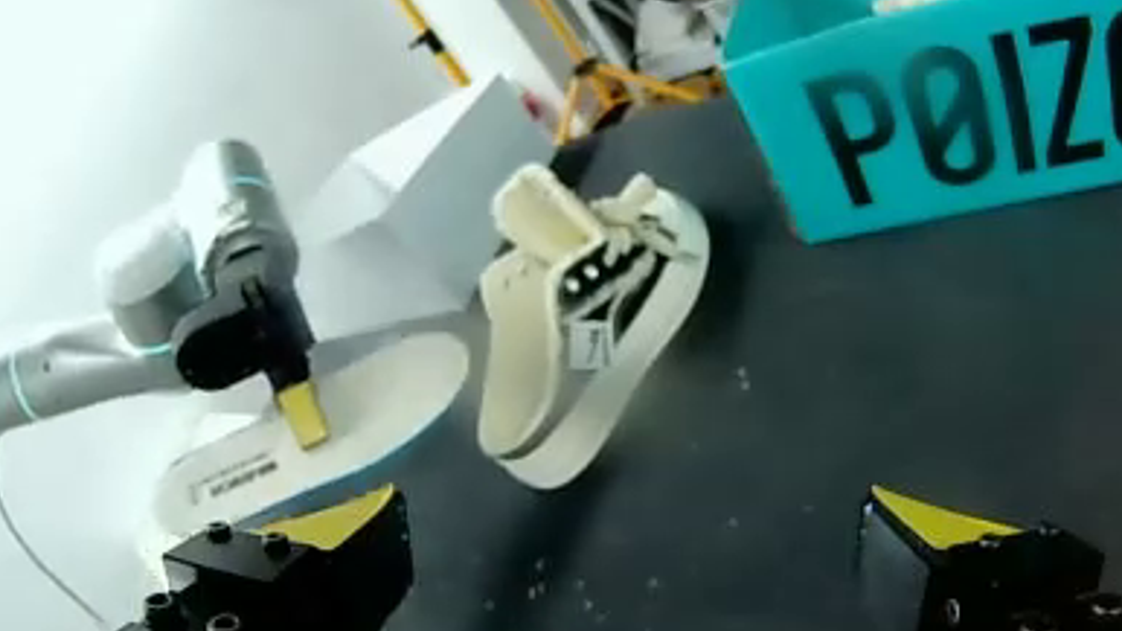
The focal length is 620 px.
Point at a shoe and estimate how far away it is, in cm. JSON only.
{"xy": [597, 283], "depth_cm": 41.6}
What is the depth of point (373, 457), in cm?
33.4
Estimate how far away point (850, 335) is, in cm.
36.8
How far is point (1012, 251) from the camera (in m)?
0.338
